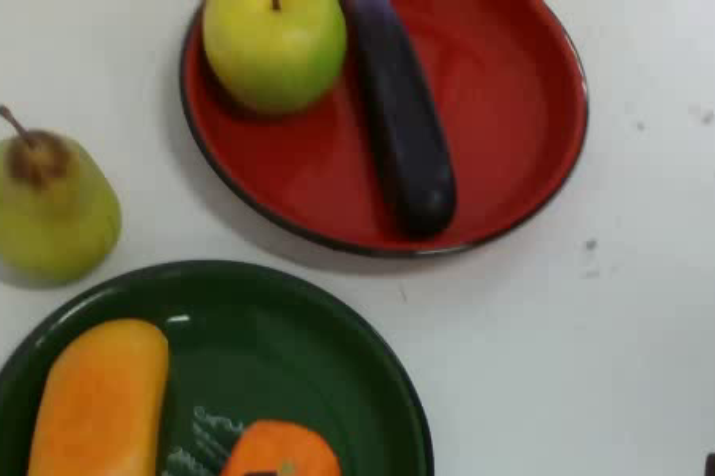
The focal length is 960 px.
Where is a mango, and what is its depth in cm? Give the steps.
Pixel: (94, 435)
Edges: (33, 432), (158, 446)
Apparent size = √((158 - 33)² + (446 - 432)²) = 126 px
Real size ≈ 5.6 cm
Distance = focal length · real size / apparent size = 960 · 5.6 / 126 = 42.7 cm
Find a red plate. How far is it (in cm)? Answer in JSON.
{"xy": [508, 95], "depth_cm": 60.4}
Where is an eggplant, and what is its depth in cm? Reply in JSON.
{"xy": [401, 118], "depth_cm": 54.4}
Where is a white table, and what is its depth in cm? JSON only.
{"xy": [619, 319], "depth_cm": 56.6}
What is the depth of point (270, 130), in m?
0.58
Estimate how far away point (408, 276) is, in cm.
56.0
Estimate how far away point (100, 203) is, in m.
0.49
